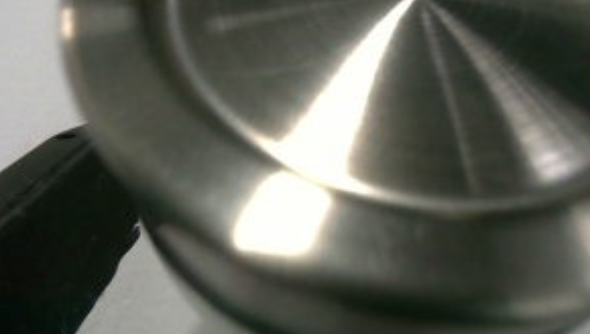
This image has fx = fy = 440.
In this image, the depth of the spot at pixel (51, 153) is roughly 74mm.
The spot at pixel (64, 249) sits 69mm from the camera.
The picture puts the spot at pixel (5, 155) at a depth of 163mm.
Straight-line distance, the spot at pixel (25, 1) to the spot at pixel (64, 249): 180mm.
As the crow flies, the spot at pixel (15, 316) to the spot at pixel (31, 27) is 171mm.
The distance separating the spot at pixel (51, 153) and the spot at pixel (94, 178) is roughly 8mm.
